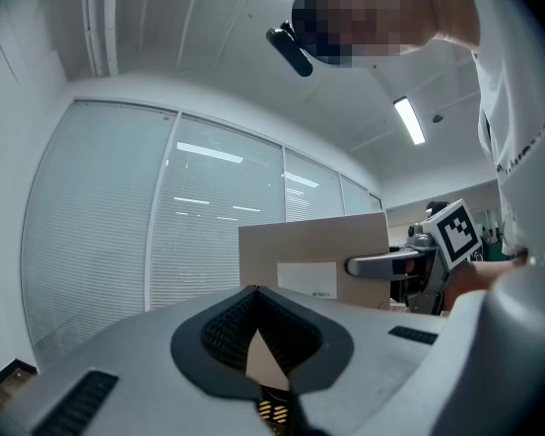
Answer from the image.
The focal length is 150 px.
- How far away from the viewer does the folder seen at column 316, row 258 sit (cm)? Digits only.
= 20.9
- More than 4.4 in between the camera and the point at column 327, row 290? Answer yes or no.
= Yes
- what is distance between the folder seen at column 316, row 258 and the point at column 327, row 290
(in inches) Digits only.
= 1.9
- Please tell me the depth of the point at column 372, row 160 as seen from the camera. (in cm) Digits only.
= 365.1
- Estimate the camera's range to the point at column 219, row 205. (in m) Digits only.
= 1.111
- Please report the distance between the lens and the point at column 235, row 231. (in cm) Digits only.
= 115.5
